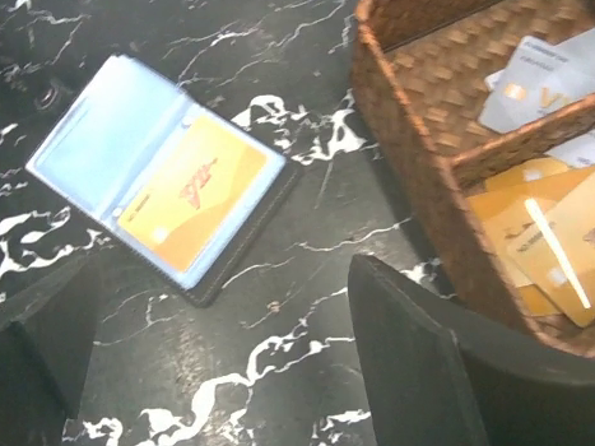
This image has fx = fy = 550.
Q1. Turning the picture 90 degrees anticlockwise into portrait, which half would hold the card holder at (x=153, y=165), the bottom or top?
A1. Bottom

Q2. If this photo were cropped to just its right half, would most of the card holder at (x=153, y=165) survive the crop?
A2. No

